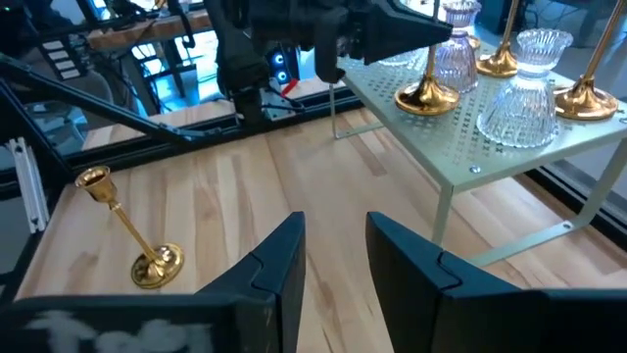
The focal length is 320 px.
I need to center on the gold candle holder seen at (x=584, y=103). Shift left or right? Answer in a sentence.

In the photo, the gold candle holder seen at (x=584, y=103) is found to the right of the gripper.

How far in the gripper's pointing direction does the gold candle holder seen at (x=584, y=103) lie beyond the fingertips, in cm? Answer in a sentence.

The approach-axis offset between the TCP and the gold candle holder seen at (x=584, y=103) is 22.8 centimetres.

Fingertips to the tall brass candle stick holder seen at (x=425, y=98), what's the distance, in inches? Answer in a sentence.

Distance from the claw tips to the tall brass candle stick holder seen at (x=425, y=98) is estimated at 11.4 inches.

